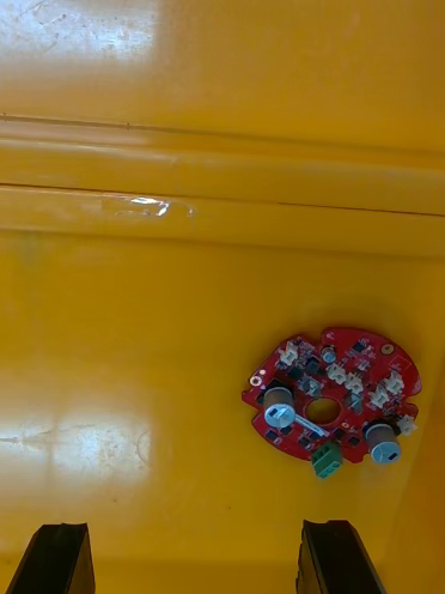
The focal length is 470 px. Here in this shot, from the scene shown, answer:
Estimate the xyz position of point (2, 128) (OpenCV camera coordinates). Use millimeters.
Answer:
(-91, -69, 192)

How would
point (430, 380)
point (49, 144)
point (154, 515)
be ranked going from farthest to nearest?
point (154, 515) → point (430, 380) → point (49, 144)

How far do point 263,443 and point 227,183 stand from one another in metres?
0.168

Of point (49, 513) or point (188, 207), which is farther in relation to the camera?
point (49, 513)

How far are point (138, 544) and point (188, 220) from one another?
22.9cm

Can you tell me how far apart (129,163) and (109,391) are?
140mm

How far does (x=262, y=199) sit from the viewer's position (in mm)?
161

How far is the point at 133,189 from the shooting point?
157 millimetres

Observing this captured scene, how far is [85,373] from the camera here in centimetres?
24.7

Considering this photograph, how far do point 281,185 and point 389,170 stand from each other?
36 mm

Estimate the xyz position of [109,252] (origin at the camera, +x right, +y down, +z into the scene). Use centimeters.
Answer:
(-5.5, -2.2, 22.7)

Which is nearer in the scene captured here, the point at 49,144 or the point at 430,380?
the point at 49,144

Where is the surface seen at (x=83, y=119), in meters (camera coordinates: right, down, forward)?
(-0.061, -0.078, 0.206)

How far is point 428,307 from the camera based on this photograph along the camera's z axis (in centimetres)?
24.9

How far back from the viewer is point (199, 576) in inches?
12.02

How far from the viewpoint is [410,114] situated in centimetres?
21.7

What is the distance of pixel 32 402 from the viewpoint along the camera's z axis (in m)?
0.251

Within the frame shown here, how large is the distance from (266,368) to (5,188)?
15.1 cm

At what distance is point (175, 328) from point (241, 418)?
0.066m

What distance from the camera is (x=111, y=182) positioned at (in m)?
0.156

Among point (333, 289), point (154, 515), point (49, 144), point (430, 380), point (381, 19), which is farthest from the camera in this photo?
point (154, 515)

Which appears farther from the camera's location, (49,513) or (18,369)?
(49,513)

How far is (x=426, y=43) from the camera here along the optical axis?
20.8 centimetres
